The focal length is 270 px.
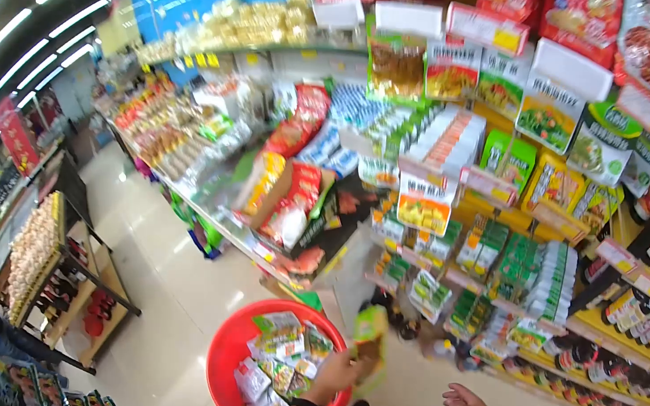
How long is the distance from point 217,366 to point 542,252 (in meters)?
1.087

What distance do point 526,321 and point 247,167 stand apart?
113.3 centimetres

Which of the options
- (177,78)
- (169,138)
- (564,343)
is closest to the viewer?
(564,343)

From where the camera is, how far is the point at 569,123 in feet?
1.024

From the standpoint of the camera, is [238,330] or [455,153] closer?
[455,153]

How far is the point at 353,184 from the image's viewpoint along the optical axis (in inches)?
39.75

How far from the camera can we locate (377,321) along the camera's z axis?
59.2 cm

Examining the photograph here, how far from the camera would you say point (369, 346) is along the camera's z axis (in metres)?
0.542

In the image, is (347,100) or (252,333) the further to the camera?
(347,100)

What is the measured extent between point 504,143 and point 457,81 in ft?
0.541

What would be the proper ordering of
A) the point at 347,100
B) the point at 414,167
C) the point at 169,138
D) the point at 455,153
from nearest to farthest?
the point at 414,167
the point at 455,153
the point at 347,100
the point at 169,138

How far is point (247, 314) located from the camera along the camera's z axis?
911mm

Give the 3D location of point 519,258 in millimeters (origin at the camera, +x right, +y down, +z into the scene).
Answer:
(524, 146, 595)

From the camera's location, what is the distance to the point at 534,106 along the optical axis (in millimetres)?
357

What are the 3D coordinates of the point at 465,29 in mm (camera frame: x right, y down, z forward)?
(159, -212, 245)

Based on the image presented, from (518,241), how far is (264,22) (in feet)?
3.848

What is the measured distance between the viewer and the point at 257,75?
154.1 cm

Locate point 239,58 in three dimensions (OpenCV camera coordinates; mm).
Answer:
(-583, -958, 1570)

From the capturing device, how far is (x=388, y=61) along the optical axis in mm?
530

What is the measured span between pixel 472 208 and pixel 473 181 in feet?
1.421

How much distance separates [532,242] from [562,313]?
0.230 m

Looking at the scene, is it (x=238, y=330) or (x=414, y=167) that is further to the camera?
(x=238, y=330)

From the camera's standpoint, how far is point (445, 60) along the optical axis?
44.3cm
